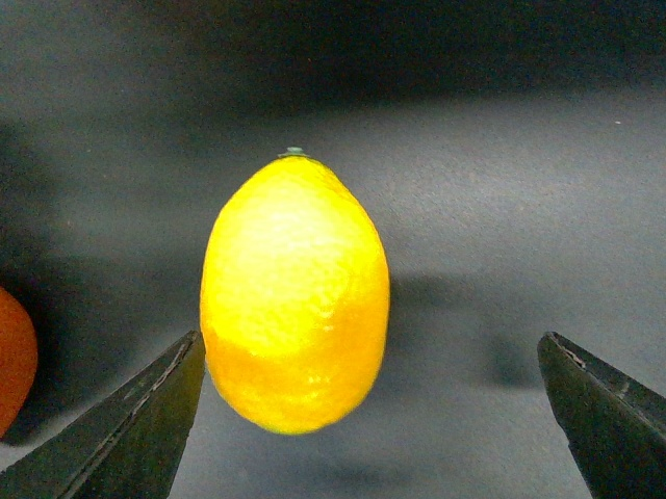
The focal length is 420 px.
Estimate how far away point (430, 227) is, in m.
0.14
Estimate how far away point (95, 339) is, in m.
0.16
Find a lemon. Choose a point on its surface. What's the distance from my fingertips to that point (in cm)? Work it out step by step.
Where the fingertips would meet: pixel (365, 347), depth ≈ 10.0 cm
Lemon: pixel (295, 280), depth ≈ 10.1 cm
Ahead = object depth − fingertip depth = 10.1 − 10.0 = 0.1 cm
Right of the fingertips ≈ -1.7 cm
Down from the fingertips ≈ -1.6 cm
Straight-line distance = √(ahead² + right² + down²) = √(0.1² + (-1.7)² + (-1.6)²) = 2.3 cm
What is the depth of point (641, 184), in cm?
13.5
